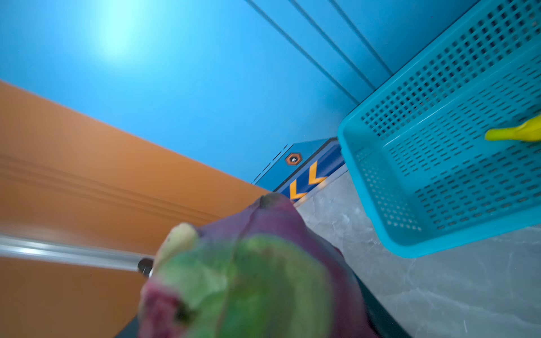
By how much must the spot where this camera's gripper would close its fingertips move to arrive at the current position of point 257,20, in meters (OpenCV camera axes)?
(-0.009, -0.257, 0.198)

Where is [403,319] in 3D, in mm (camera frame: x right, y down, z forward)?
(218, 229, 297)

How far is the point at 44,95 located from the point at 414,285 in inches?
27.59

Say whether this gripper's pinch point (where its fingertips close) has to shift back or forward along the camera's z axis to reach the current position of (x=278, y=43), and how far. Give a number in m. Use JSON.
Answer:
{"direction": "forward", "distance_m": 0.221}

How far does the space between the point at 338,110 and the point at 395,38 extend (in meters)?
0.142

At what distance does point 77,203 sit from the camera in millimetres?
543

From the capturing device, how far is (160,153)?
44.9cm

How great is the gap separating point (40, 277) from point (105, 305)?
0.215 metres

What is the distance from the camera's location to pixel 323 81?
36.5 cm

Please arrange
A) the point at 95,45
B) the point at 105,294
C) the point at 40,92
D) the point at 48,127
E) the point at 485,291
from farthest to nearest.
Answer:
1. the point at 105,294
2. the point at 48,127
3. the point at 40,92
4. the point at 95,45
5. the point at 485,291

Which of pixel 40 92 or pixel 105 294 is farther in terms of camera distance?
pixel 105 294

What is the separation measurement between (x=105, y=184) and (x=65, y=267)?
1.414 feet

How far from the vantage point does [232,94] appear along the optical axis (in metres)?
0.369

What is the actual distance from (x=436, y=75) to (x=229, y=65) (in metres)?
0.355

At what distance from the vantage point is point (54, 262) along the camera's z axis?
653 mm

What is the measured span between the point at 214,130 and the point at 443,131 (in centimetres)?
43.8

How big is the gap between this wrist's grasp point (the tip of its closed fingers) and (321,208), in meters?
0.441

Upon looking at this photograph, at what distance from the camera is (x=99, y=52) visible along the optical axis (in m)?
0.304

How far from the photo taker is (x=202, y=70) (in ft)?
1.098

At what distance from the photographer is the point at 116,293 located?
70.1 cm

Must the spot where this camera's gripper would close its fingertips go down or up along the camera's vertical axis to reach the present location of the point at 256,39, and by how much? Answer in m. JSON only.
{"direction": "up", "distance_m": 0.241}

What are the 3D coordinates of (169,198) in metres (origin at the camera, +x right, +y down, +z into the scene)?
(-0.281, 0.098, 0.565)

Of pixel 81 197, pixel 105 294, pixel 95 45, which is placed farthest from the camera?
pixel 105 294

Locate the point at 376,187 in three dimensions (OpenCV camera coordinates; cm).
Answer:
(19.3, 3.8, 32.6)

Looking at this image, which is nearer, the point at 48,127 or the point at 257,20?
the point at 257,20

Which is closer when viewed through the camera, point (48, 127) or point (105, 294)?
point (48, 127)

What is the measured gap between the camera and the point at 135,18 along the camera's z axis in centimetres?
27.9
